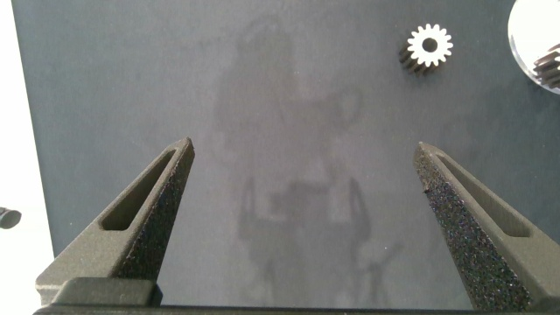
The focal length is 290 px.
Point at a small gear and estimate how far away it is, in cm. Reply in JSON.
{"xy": [424, 51], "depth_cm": 27.2}
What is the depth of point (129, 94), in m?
0.31
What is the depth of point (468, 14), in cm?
29.6
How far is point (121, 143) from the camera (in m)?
0.31
